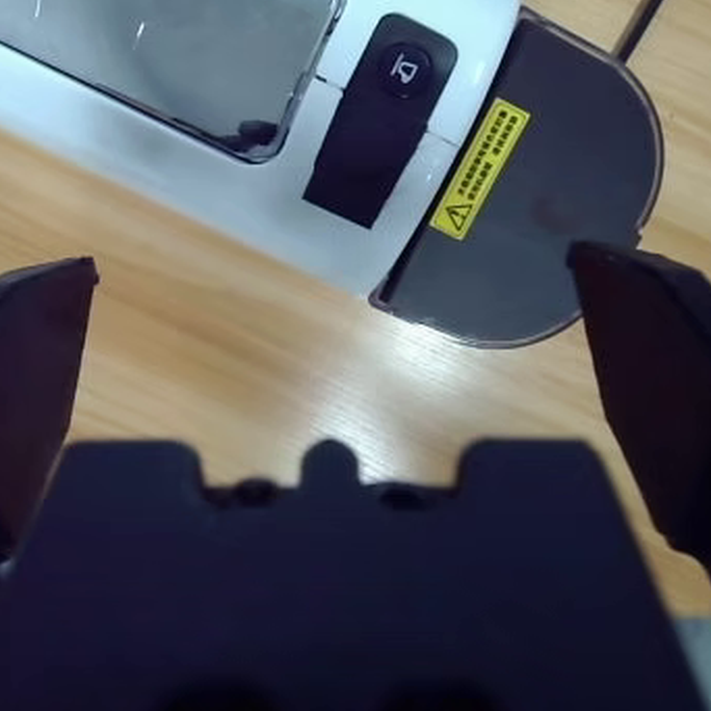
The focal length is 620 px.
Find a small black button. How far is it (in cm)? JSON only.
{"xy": [404, 63], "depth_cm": 14.4}
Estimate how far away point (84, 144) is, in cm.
16.9
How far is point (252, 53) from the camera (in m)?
0.145
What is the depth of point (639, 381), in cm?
10.2
